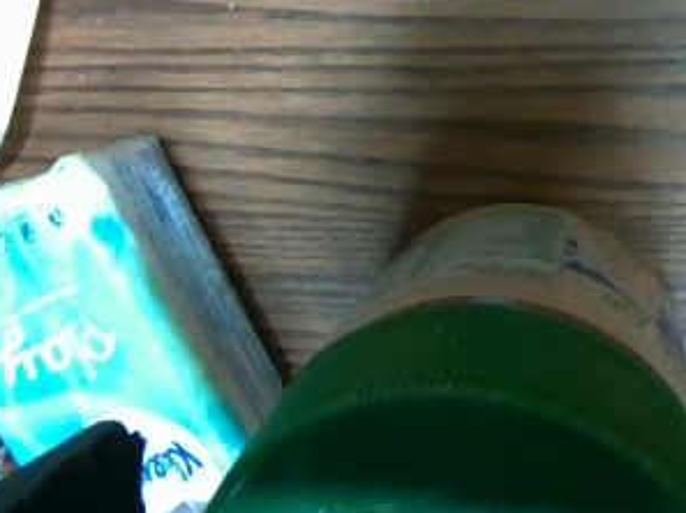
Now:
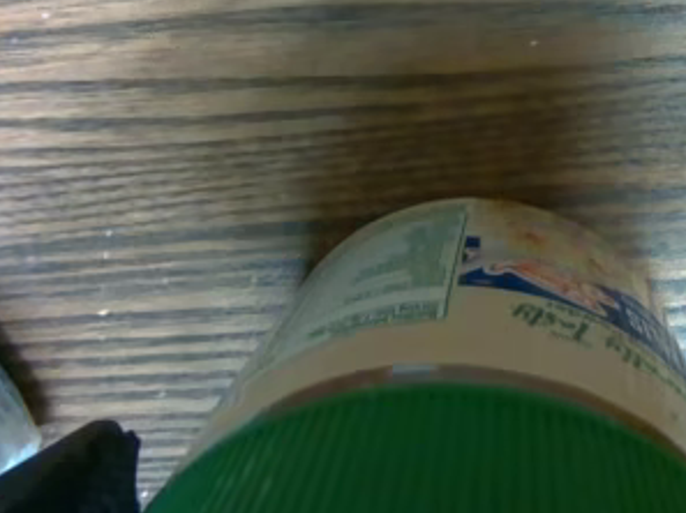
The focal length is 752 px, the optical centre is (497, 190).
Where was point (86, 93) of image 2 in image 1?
[375, 167]
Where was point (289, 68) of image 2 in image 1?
[533, 165]
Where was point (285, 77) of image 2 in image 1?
[529, 171]
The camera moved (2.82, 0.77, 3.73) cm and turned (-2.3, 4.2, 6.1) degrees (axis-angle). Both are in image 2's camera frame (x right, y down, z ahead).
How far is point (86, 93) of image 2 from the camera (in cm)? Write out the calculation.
In image 1: (375, 167)
Lens distortion: small
Without the rotation = (375, 167) rotated by (2.3, -4.2, -6.1) degrees = (314, 152)
Parallax in x = 314 − 86 = 228 px
Pixels from centre = 314 − 497 = -183 px
Depth = (focal length × move right − pixels from centre × move ahead) / parallax = (752 × 2.82 − (-183) × 3.73) / 228 = (2120.64 − (-682.59)) / 228 = 2803.23 / 228 = 12.3 cm
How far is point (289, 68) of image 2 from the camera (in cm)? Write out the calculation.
In image 1: (533, 165)
Lens distortion: small
Without the rotation = (533, 165) rotated by (2.3, -4.2, -6.1) degrees = (473, 134)
Parallax in x = 473 − 289 = 184 px
Pixels from centre = 473 − 497 = -24 px
Depth = (focal length × move right − pixels from centre × move ahead) / parallax = (752 × 2.82 − (-24) × 3.73) / 184 = (2120.64 − (-89.52)) / 184 = 2210.16 / 184 = 12.0 cm
